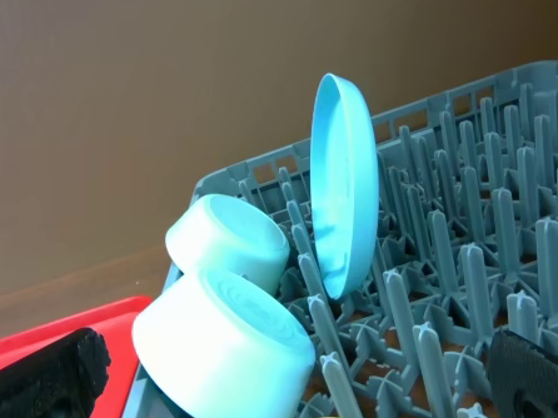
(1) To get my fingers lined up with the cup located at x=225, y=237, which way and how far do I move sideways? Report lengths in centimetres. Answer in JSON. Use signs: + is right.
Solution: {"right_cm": -5.9}
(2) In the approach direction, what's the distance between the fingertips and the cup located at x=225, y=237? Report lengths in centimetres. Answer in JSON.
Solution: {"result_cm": 22.2}
